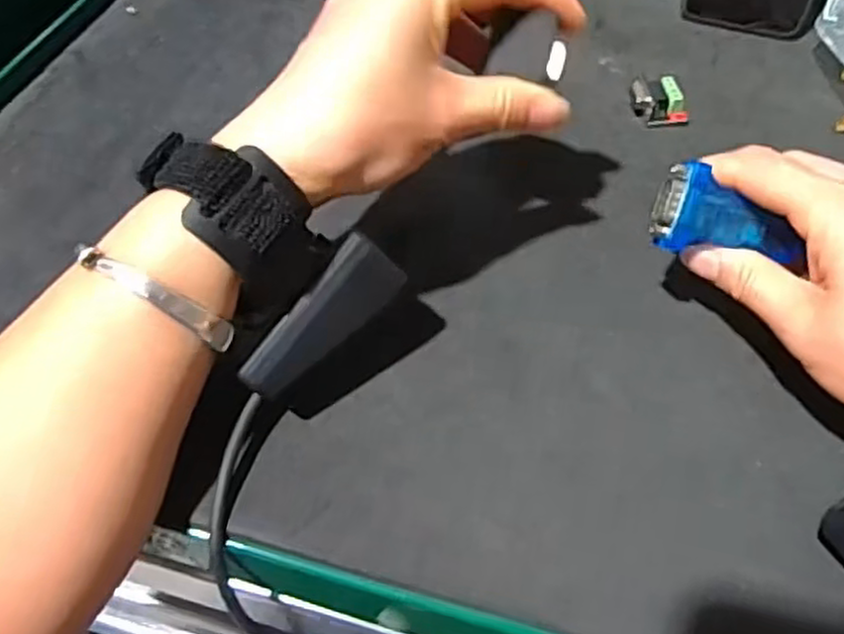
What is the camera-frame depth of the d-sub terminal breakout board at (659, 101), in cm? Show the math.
Edges: (629, 100), (685, 100)
Actual size across the view ~ 3.2 cm
Size in pixels = 685 - 629 = 56 px
Focal length ~ 730 px
Depth = focal length * actual size / size in pixels = 730 * 3.2 / 56 = 41.7 cm
